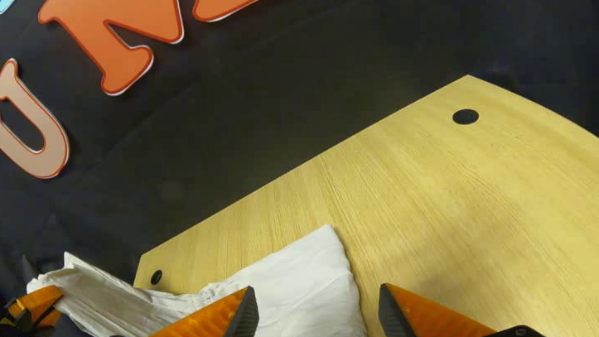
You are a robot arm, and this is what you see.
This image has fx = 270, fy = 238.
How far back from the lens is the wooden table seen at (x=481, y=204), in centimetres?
30.7
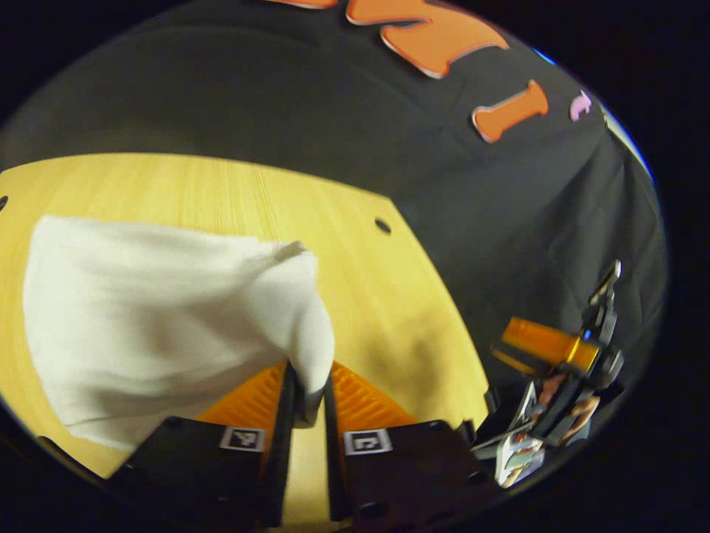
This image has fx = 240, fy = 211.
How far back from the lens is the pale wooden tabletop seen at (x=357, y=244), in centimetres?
43.4
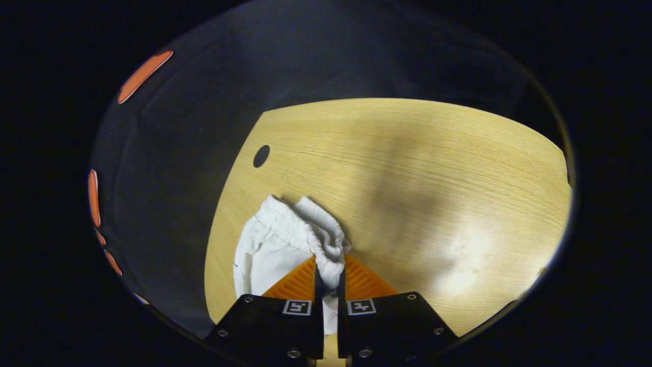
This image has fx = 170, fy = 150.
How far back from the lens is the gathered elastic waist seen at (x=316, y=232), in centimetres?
15.3
